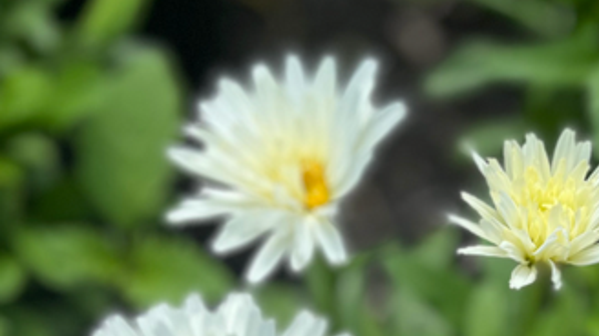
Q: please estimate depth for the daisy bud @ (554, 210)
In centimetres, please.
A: About 36.0 centimetres.
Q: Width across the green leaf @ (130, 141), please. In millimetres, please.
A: About 31 millimetres.
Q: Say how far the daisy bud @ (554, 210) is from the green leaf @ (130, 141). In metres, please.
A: About 0.268 metres.
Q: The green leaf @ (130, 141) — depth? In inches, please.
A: About 22.9 inches.
